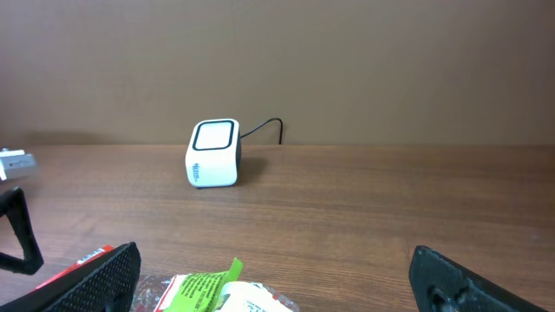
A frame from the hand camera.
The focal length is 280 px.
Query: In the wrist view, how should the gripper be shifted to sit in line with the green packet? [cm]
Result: Left by 7.7 centimetres, down by 15.4 centimetres
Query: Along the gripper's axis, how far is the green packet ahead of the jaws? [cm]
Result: 11.4 centimetres
